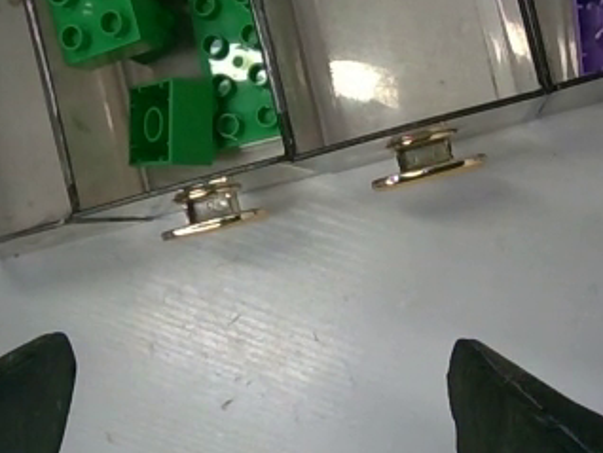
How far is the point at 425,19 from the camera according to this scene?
0.946 feet

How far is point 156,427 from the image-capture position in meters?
0.318

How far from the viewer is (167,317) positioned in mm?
316

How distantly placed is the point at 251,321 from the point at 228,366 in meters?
0.022

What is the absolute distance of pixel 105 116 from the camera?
0.963 feet

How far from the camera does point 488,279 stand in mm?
285

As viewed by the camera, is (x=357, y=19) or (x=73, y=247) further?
(x=73, y=247)

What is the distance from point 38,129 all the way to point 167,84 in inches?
3.28

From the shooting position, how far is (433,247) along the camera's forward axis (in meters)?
0.289

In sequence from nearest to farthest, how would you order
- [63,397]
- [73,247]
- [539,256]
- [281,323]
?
1. [63,397]
2. [539,256]
3. [281,323]
4. [73,247]

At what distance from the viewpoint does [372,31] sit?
0.962ft

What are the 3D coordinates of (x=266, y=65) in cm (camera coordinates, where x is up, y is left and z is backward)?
(5.2, 1.1, -24.2)

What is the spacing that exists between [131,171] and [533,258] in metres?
0.163

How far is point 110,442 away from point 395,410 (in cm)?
12.7

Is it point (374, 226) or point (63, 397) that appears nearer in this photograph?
point (63, 397)

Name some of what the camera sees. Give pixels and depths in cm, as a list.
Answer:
- tray (383,23): 29.2 cm

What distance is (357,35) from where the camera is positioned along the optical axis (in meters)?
0.295

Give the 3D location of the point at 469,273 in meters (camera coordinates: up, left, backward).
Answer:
(-0.018, -0.064, -0.286)
